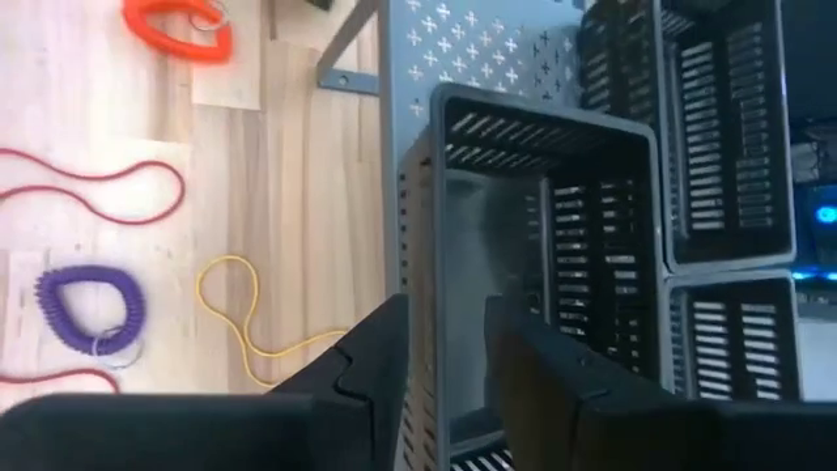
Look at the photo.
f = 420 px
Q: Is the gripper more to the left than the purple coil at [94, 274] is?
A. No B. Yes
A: A.
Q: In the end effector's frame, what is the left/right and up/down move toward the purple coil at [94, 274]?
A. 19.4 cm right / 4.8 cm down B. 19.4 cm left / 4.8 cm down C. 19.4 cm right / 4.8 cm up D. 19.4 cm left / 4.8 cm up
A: B.
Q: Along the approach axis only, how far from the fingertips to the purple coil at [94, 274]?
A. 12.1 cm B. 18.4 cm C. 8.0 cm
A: A.
